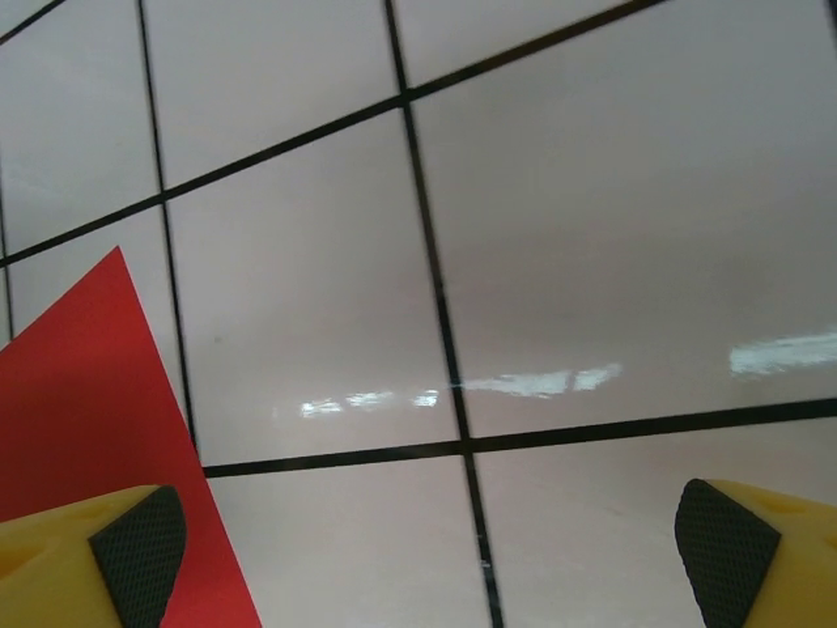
How far are you from the red paper sheet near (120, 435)? Measure from the fingertips.
It measures 153 millimeters.
